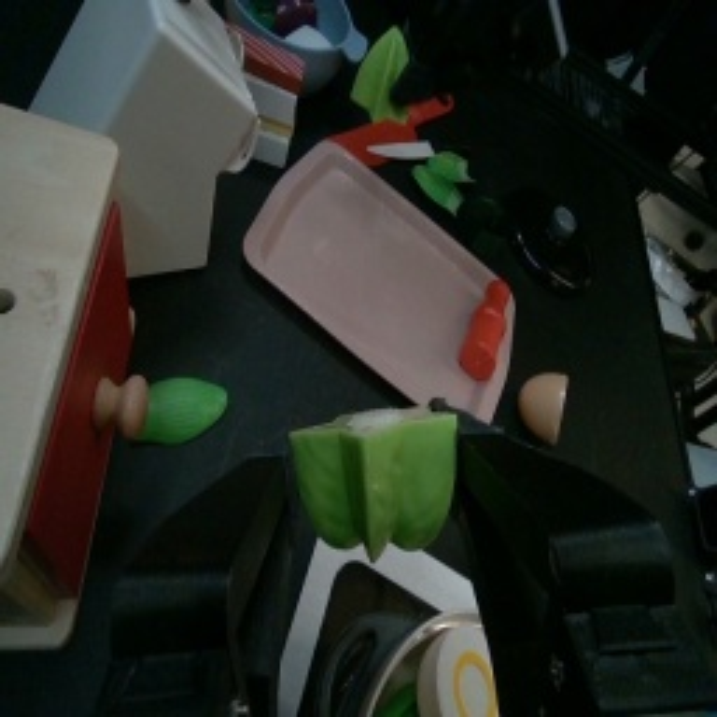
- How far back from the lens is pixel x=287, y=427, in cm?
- The camera is 26.9 centimetres from pixel x=287, y=427.
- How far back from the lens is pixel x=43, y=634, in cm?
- The camera is 18.4 centimetres from pixel x=43, y=634.
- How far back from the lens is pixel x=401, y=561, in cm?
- The camera is 24.6 centimetres from pixel x=401, y=561.
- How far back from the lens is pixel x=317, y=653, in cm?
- The camera is 21.8 centimetres from pixel x=317, y=653.
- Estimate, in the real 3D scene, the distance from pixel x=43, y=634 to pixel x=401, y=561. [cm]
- Around 16.9 centimetres, point to point.
